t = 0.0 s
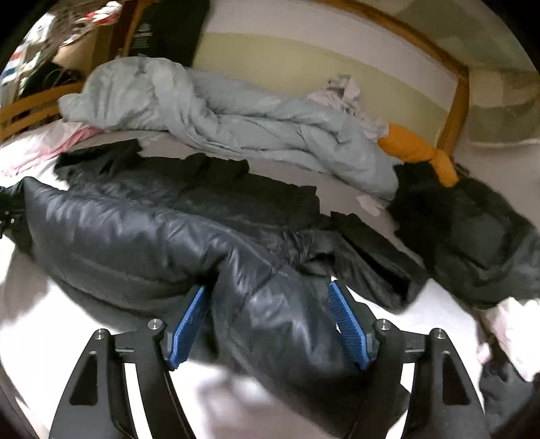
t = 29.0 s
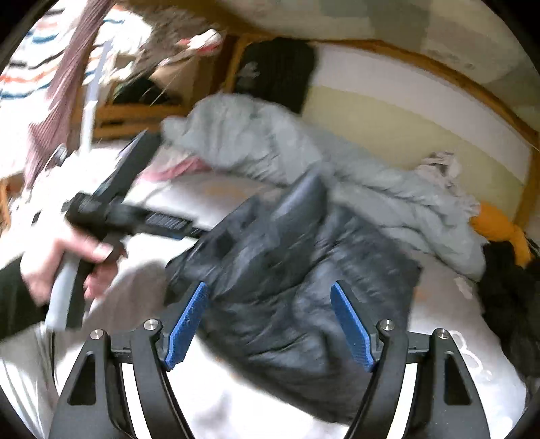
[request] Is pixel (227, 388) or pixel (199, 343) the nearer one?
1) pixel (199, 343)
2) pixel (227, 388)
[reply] 2)
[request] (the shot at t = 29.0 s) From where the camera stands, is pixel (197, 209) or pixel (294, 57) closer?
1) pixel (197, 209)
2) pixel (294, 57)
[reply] 1)
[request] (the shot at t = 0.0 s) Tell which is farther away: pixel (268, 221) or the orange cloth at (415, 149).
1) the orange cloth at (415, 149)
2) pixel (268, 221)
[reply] 1)
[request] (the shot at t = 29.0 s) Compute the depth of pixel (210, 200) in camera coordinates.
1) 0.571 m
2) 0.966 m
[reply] 1)
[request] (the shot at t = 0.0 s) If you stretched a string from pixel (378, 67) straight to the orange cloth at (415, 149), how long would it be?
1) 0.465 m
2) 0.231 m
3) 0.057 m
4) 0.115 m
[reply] 1)
